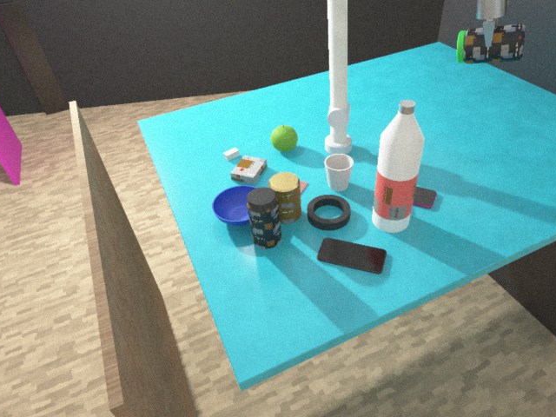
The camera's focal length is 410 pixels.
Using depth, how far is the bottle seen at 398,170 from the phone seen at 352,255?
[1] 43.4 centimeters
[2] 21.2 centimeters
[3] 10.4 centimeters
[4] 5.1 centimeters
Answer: [2]
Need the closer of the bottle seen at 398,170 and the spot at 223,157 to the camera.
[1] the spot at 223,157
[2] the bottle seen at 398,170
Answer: [2]
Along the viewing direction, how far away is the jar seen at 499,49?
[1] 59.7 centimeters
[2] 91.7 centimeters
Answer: [2]
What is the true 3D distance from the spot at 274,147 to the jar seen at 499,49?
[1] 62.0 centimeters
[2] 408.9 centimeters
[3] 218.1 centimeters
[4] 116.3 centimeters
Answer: [1]
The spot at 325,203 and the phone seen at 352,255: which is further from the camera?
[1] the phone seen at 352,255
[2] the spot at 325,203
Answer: [2]
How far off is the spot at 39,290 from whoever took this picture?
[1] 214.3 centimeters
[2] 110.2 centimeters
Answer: [1]
